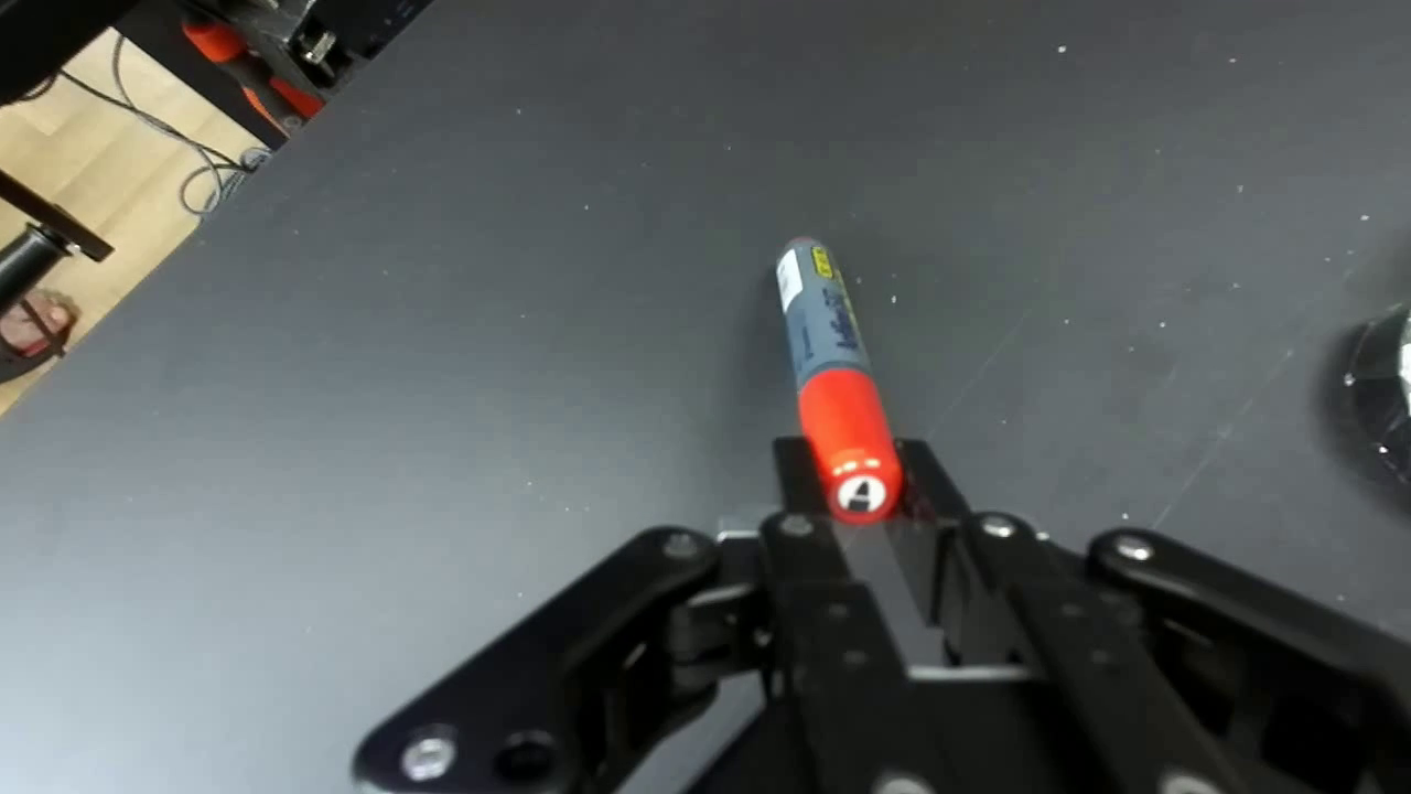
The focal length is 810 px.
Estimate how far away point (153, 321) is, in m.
0.27
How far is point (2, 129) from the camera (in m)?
1.24
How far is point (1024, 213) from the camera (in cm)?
27.5
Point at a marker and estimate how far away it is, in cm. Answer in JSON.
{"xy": [840, 400], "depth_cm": 17.3}
